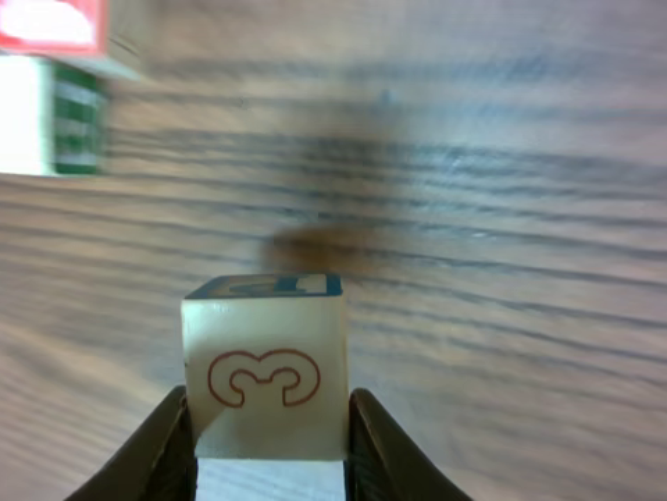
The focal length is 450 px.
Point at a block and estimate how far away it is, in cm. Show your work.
Position in the image: (263, 320)
Opposite edges: (185, 367), (346, 367)
Apparent span = 346 - 185 = 161 px
Actual span ~ 3.0 cm
Depth = focal length * actual span / apparent span = 450 * 3.0 / 161 = 8.4 cm
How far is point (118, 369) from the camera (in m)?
0.15
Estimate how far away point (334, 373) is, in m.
0.08
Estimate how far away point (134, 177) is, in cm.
14.4
